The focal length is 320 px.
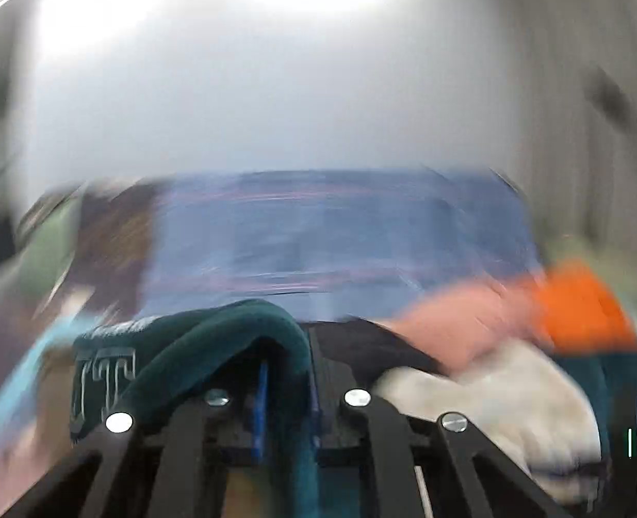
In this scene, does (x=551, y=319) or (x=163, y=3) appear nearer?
(x=551, y=319)

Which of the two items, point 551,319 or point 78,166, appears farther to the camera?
point 78,166

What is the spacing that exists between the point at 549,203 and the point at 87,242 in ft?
7.072

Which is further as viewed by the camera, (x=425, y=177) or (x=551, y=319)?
(x=425, y=177)

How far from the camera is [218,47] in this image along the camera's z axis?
1129mm

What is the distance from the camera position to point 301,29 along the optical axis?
115.7cm

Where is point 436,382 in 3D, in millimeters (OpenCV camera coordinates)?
(136, 137, 326)

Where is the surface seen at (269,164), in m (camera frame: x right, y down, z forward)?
(-0.190, -0.375, 1.228)

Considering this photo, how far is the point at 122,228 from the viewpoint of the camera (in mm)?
1015

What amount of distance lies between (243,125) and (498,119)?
50.59 inches

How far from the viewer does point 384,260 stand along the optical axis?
3.518 ft

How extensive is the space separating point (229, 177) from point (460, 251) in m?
0.896

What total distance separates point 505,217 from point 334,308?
0.849 meters

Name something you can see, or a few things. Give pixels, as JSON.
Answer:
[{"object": "green fabric", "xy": [202, 341]}]

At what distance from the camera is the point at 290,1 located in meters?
1.110

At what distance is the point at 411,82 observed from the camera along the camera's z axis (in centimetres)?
128.2

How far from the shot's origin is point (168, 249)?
3.209 feet

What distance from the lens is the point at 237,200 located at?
109.1 cm
